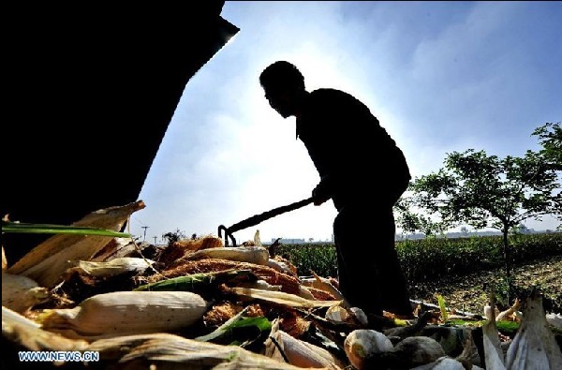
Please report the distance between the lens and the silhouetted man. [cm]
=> 217 cm
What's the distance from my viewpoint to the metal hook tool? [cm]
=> 220 cm
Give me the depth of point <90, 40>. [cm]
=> 176 cm
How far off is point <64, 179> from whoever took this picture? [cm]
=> 193 cm
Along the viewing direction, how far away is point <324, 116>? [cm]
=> 231 cm
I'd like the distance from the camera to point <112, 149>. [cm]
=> 204 cm
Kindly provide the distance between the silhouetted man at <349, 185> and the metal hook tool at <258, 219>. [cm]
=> 55 cm
